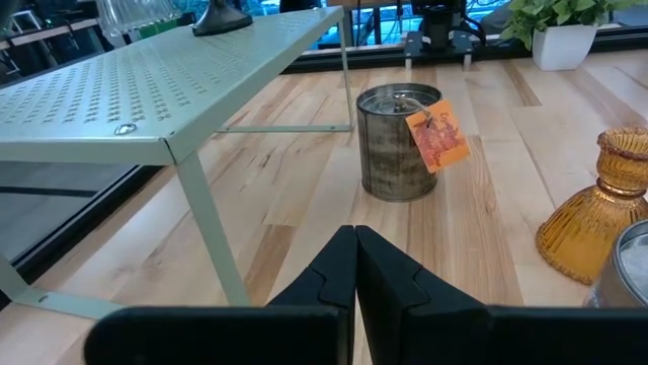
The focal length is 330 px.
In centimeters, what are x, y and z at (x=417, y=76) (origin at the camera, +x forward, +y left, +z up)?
(60.6, -16.9, 20.3)

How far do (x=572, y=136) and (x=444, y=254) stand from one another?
0.800ft

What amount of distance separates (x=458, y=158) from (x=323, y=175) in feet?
0.506

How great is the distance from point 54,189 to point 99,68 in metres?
2.213

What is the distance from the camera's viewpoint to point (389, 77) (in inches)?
24.53

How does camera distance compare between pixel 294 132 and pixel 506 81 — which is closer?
pixel 294 132

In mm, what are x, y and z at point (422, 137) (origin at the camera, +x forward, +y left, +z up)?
(264, -78, 39)

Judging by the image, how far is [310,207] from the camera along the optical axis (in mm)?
330

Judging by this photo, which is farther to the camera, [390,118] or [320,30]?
[320,30]

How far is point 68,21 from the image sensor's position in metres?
3.199

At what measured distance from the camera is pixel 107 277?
28.5cm

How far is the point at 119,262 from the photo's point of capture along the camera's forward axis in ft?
0.982

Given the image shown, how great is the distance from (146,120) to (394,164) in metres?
0.201

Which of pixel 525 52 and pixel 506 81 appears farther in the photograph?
pixel 525 52

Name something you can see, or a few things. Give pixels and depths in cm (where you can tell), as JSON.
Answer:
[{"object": "amber glass holder", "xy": [597, 204]}, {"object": "orange-and-silver tin", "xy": [400, 143], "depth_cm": 27.7}]

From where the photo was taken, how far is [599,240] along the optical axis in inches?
8.17

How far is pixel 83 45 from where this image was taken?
333.2cm

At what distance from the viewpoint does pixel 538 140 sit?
372 mm
